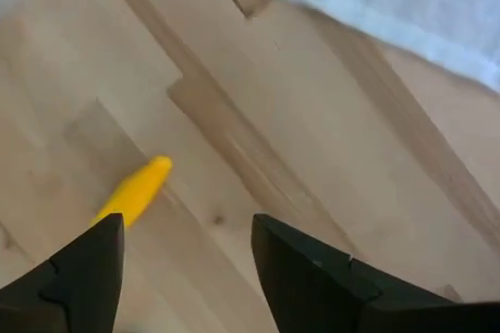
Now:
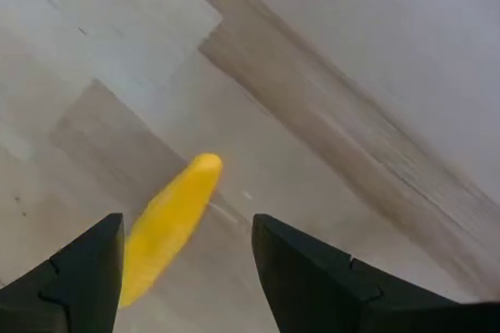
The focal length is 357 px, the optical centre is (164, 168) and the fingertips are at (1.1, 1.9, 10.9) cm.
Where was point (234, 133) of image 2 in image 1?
[180, 144]
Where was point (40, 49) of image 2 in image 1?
[63, 74]
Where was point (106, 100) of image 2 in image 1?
[102, 114]
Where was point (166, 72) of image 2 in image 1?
[142, 101]
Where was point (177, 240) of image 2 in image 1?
[137, 210]
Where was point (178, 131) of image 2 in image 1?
[145, 138]
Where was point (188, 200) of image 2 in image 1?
[147, 184]
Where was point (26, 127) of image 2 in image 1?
[45, 126]
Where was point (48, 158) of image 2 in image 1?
[58, 148]
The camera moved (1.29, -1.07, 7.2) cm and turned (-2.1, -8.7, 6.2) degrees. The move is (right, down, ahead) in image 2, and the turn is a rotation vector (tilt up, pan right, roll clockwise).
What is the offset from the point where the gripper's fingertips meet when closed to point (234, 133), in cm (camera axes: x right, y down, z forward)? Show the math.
Match in image 1: (180, 144)
Lens distortion: small
Corrected for the turn = (180, 144) rotated by (2.1, 8.7, -6.2) degrees = (232, 126)
Disparity in y = 126 − 133 = -7 px, too small to triangulate
Depth ≈ 12.2 cm
Right of the camera = (x − centre x) × depth ÷ focal length = (234 − 164) × 12.2 ÷ 357 = 2.4 cm
Down from the camera = (y − centre y) × depth ÷ focal length = (133 − 168) × 12.2 ÷ 357 = -1.2 cm
Offset = (right, down, depth) − fingertips = (2.4, -1.2, 12.2) − (1.1, 1.9, 10.9) = (1.3, -3.1, 1.3) cm
Between the fingers? no
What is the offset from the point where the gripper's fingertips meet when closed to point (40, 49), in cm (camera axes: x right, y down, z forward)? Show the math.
Match in image 1: (63, 74)
Lens distortion: small
Corrected for the turn = (63, 74) rotated by (2.1, 8.7, -6.2) degrees = (109, 72)
Disparity in x = 109 − 40 = 69 px
Pixels from centre = 109 − 164 = -55 px
Depth = (focal length × move right − pixels from centre × move ahead) ÷ disparity = (357 × 1.29 − (-55) × 7.2) ÷ 69 = (460.53 − (-396)) ÷ 69 = 856.53 ÷ 69 = 12.4 cm
Right of the camera = (x − centre x) × depth ÷ focal length = (40 − 164) × 12.4 ÷ 357 = -4.3 cm
Down from the camera = (y − centre y) × depth ÷ focal length = (49 − 168) × 12.4 ÷ 357 = -4.1 cm
Offset = (right, down, depth) − fingertips = (-4.3, -4.1, 12.4) − (1.1, 1.9, 10.9) = (-5.4, -6.0, 1.5) cm
Between the fingers? no
